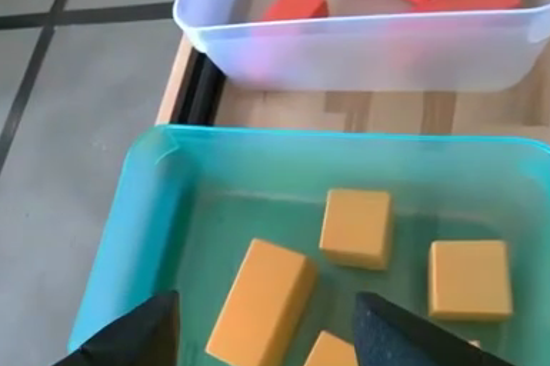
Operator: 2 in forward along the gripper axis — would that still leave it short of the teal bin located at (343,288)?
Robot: yep
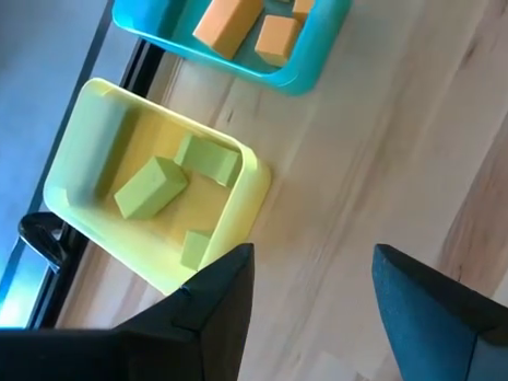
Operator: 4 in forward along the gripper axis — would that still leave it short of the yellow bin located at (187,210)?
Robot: yep
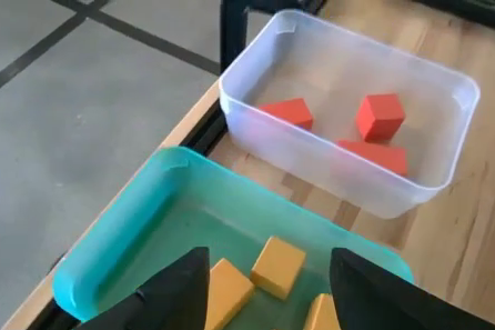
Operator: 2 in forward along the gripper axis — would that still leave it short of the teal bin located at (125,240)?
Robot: yep
